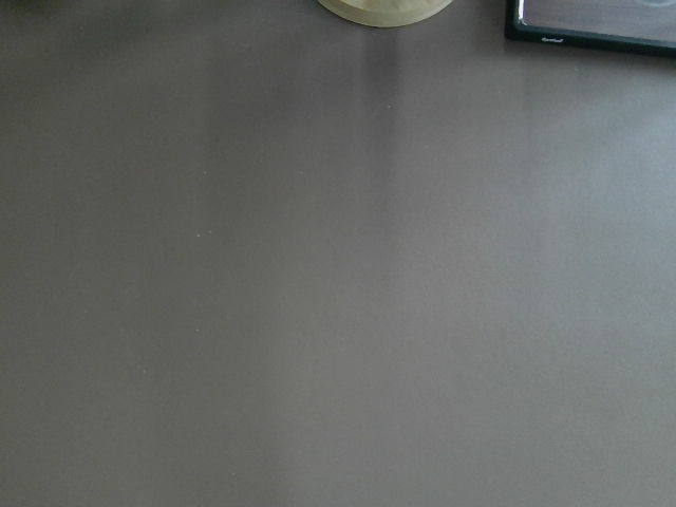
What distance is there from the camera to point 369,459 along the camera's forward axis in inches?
14.28

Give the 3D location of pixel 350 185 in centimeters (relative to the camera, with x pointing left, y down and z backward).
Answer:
(-0.8, -5.0, -36.5)

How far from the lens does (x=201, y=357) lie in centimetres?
35.9

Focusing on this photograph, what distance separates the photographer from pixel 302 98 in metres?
0.365

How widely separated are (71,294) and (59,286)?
10mm

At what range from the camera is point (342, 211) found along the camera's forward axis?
365 millimetres

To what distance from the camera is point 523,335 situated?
0.369m

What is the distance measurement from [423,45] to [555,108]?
111 mm

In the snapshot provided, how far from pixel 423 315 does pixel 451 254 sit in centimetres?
5.1

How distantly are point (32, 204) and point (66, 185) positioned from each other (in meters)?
0.028

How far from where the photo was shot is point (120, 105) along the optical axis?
360mm

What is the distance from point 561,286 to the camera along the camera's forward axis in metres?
0.370

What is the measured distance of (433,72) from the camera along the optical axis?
1.209 ft

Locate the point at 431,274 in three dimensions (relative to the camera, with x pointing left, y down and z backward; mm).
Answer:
(-69, 17, -367)

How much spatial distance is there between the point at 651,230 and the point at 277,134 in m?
0.294

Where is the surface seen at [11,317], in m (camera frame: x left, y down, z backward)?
(0.239, 0.048, -0.355)

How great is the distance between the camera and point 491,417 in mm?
367

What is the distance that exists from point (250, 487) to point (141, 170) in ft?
0.810
